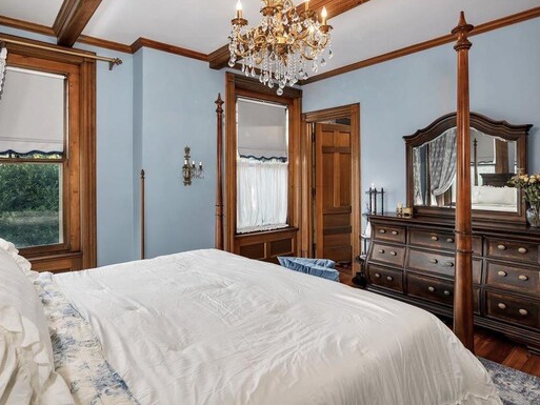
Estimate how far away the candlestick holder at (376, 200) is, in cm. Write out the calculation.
Edges: (375, 186), (374, 214)
True size ~ 32.7 cm
Size in pixels = sqrt((375 - 374)**2 + (214 - 186)**2) = 28 px
Focal length ~ 350 px
Distance = focal length * true size / size in pixels = 350 * 32.7 / 28 = 408.8 cm
